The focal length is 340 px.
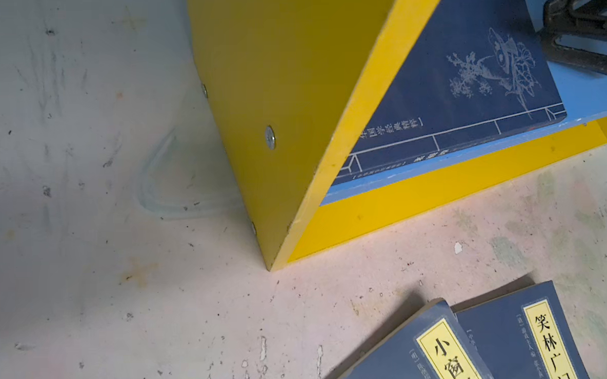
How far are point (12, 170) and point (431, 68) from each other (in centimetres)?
30.1

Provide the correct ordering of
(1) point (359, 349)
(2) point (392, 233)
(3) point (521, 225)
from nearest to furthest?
(1) point (359, 349) → (2) point (392, 233) → (3) point (521, 225)

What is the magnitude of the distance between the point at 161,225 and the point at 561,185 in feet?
1.492

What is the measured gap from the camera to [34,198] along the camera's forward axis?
289mm

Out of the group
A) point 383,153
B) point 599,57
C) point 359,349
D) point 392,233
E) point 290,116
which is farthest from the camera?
point 392,233

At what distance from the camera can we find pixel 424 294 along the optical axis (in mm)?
309

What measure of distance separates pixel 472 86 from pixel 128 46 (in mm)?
301

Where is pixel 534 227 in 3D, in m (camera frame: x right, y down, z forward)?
(0.274, 0.042, 0.364)

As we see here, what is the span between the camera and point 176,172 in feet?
1.029

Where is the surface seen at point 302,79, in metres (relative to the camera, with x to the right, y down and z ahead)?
(0.001, -0.034, 0.121)

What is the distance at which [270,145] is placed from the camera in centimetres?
17.9

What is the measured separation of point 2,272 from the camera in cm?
26.8

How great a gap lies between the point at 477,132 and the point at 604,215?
1.200 ft

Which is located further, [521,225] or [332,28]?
[521,225]

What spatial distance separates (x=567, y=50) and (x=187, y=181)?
11.88 inches

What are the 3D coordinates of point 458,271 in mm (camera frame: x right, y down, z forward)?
(158, 79, 325)

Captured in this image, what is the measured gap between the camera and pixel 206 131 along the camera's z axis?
33.3 centimetres

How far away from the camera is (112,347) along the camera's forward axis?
257 millimetres

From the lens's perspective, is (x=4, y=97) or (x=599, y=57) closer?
(x=599, y=57)

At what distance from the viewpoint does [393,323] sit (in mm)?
294

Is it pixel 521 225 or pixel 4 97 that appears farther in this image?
pixel 521 225

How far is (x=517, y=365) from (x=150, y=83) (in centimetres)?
41.3

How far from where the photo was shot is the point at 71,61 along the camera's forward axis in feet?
1.105
